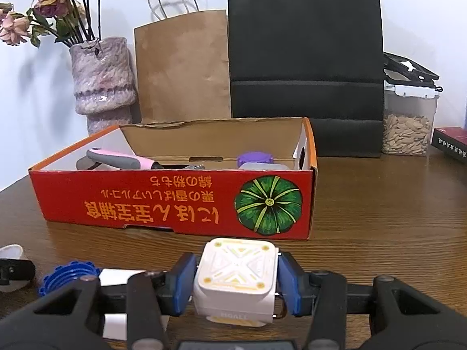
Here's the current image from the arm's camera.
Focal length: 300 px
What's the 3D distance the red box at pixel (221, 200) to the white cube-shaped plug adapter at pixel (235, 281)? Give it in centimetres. 14.8 centimetres
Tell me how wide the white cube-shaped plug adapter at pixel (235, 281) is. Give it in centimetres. 3.4 centimetres
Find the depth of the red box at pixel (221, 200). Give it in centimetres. 26.4 centimetres
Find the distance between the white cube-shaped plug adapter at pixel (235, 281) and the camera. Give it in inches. 4.7 inches
